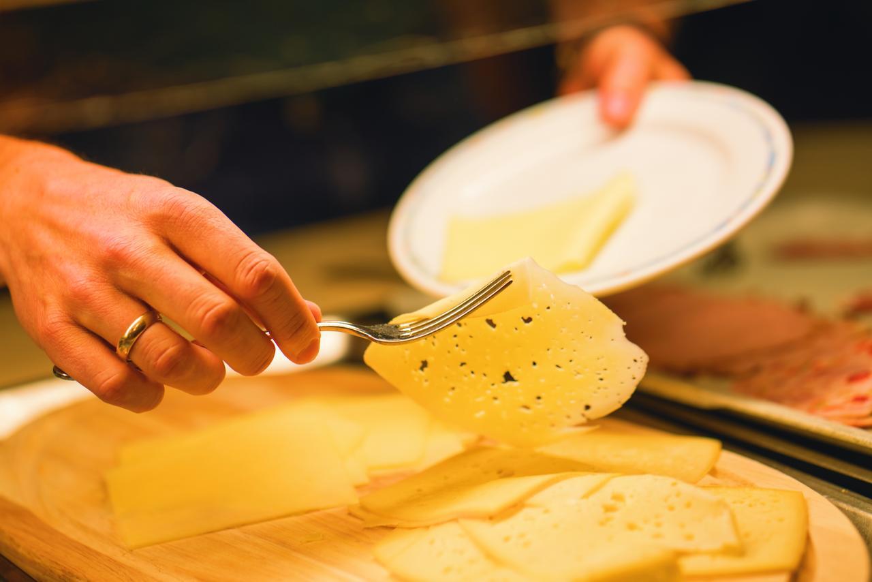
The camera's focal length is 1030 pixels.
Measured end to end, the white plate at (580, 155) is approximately 209 mm.
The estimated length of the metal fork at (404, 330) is 178 mm.
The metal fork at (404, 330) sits 403 mm from the camera.
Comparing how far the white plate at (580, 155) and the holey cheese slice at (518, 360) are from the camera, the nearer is the holey cheese slice.
